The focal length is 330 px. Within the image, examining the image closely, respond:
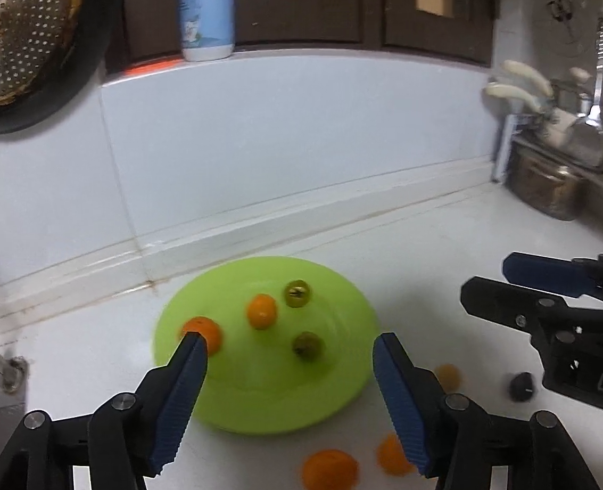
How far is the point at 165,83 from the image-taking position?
281mm

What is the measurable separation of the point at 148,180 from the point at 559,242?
2.136ft

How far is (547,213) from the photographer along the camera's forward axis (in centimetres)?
52.8

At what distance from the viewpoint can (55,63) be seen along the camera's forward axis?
0.611 ft

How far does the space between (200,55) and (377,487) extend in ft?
1.41

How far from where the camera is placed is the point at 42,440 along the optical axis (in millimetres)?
49

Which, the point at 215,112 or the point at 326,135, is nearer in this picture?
the point at 215,112

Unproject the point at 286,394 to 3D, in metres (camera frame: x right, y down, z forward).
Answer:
(-0.012, 0.126, 0.256)

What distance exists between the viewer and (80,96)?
241 mm

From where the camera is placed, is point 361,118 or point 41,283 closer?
point 41,283

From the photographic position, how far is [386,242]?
17.78 inches

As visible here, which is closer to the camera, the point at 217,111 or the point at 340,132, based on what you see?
the point at 217,111

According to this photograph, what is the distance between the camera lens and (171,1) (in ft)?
0.92

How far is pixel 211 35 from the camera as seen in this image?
0.28 m

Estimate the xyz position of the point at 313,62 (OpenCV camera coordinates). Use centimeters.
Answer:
(1.5, -21.6, 34.4)

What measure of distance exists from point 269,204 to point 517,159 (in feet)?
1.73

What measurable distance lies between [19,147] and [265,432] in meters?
0.35

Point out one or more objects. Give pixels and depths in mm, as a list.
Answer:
- lime-green plate (240, 394): 254 mm
